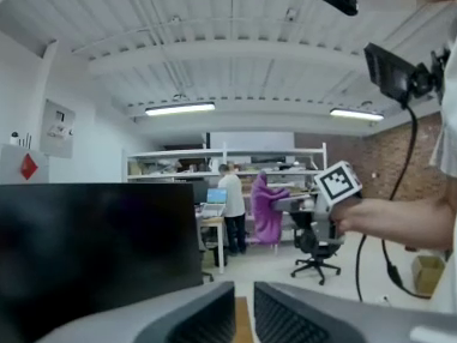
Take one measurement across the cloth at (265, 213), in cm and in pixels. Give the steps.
Physical span ≈ 13.2 cm
Edge pixels: (260, 242), (271, 188)
Span in the image = √((271 - 260)² + (242 - 188)²) = 55 px
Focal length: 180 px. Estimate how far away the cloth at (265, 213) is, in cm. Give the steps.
Distance from the camera = focal length · physical span / span in the image = 180 · 13.2 / 55 = 43.2 cm
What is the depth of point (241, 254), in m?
2.625
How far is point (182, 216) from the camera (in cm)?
47.8
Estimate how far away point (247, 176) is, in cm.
302.7
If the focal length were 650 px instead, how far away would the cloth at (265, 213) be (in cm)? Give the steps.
Distance from the camera = focal length · physical span / span in the image = 650 · 13.2 / 55 = 156.0 cm
